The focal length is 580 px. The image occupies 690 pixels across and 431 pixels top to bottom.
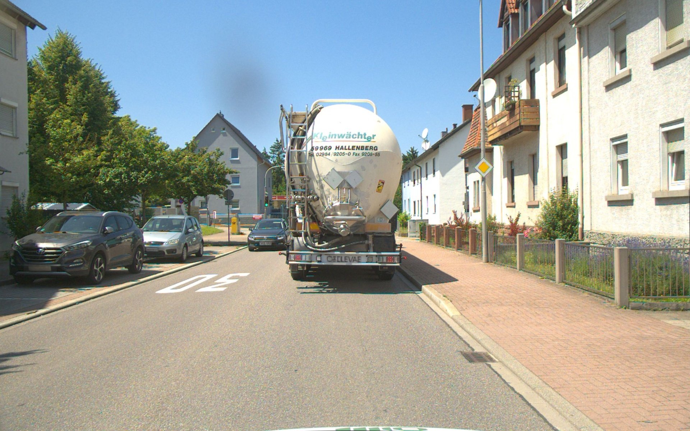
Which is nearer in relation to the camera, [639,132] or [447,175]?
[639,132]

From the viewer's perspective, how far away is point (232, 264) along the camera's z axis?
2005cm

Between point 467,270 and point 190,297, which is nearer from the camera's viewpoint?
point 190,297

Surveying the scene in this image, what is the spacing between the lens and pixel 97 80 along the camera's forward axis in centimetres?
4187

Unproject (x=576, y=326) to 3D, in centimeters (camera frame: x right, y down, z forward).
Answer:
(304, 147, 781)

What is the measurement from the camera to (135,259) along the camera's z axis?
16.0 m

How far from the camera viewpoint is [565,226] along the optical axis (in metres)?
17.6

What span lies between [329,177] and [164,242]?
10384 millimetres

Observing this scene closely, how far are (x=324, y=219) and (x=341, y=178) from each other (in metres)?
0.95

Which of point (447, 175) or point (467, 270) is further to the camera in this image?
point (447, 175)

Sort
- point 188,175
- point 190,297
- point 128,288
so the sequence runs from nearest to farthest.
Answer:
point 190,297 < point 128,288 < point 188,175

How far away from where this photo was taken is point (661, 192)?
1310 centimetres

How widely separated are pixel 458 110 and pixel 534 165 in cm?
3141

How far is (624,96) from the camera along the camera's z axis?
1491cm

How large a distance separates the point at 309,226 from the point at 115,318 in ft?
13.6

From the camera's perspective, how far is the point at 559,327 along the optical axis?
7796 mm

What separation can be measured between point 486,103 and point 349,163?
15.7m

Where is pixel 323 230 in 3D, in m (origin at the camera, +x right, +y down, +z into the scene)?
(-0.56, 0.37, 12.20)

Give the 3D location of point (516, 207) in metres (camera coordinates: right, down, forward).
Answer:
(6.84, -0.17, 23.83)

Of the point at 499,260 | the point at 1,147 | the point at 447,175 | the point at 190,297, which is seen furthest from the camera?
the point at 447,175

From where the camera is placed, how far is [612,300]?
944 cm

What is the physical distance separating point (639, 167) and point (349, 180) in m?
7.59

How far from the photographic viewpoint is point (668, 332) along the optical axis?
7.24 metres
